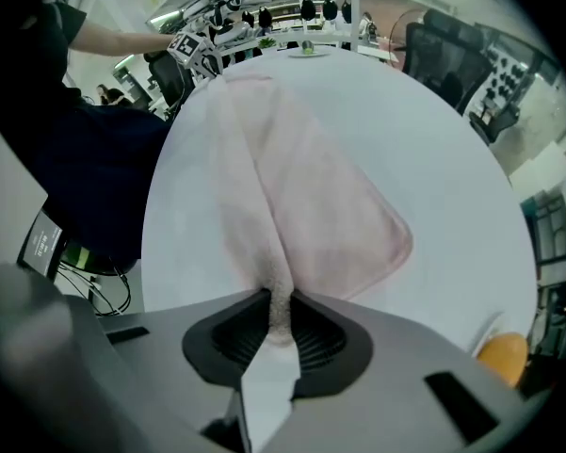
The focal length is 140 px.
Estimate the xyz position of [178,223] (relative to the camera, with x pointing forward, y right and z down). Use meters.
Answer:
(0.155, -0.132, -0.003)

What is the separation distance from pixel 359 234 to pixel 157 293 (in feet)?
0.768

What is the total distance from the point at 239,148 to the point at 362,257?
0.585 ft

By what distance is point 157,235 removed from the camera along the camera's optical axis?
0.158 m

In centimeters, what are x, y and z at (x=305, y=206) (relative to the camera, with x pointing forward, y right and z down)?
(12.9, 2.1, -1.8)

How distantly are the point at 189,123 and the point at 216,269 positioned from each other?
1.071ft

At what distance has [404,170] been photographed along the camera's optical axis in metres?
0.121

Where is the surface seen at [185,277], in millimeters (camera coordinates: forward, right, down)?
(131, -104, 56)

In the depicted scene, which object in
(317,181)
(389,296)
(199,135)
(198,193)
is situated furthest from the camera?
(199,135)

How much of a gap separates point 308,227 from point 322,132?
12.6cm

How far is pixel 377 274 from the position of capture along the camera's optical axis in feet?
0.328

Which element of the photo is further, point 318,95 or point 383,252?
point 318,95

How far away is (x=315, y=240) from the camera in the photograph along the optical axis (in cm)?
11.8

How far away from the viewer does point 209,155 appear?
0.584 ft

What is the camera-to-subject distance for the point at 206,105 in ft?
0.826

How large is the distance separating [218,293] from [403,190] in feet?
0.682

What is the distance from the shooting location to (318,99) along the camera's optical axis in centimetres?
18.2

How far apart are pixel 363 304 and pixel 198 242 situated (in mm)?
169

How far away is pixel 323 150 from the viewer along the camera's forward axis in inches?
5.70

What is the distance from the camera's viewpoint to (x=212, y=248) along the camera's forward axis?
0.135 metres

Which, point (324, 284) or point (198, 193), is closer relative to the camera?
point (324, 284)

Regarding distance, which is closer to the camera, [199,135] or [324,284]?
[324,284]

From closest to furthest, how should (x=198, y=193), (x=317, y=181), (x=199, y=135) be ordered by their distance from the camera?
1. (x=317, y=181)
2. (x=198, y=193)
3. (x=199, y=135)
